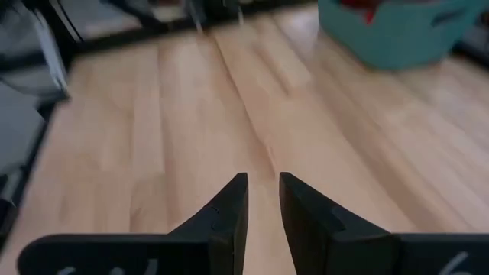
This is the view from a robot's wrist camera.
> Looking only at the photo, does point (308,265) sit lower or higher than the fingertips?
lower
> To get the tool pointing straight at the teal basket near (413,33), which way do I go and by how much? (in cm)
right: 24.3 and up: 7.5
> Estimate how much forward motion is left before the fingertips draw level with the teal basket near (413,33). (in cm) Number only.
30.3
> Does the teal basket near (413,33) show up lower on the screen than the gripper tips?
no
